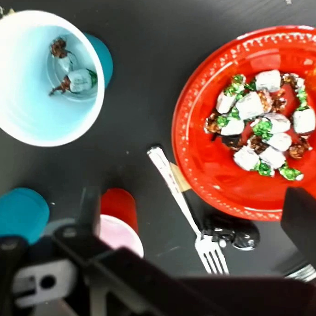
<question>Looking at this photo, what's the depth of point (x=130, y=83)? Report lengths in m. Tell me briefly.</question>
<answer>It's 0.349 metres away.</answer>
<question>Which is further into the scene, the fork near (x=179, y=202) or point (x=312, y=304)? Tell me briefly.</question>
<answer>The more distant is the fork near (x=179, y=202).</answer>
<question>So how far away from us is point (x=294, y=299) in this picture? Report lengths in m. Tell me briefly.</question>
<answer>The camera is 0.091 metres from point (x=294, y=299).</answer>
<question>How far off is the red cup near (x=120, y=206) from whoever took this picture? Report lengths in m. Tell me briefly.</question>
<answer>Roughly 0.340 metres from the viewpoint.</answer>
<question>Give me the depth of point (x=58, y=209). Report lengths in m. Tell me briefly.</question>
<answer>It's about 0.409 metres away.</answer>
<question>please estimate depth for point (x=127, y=44)
Report lengths in m. Tell me briefly.</question>
<answer>The depth is 0.335 metres.</answer>
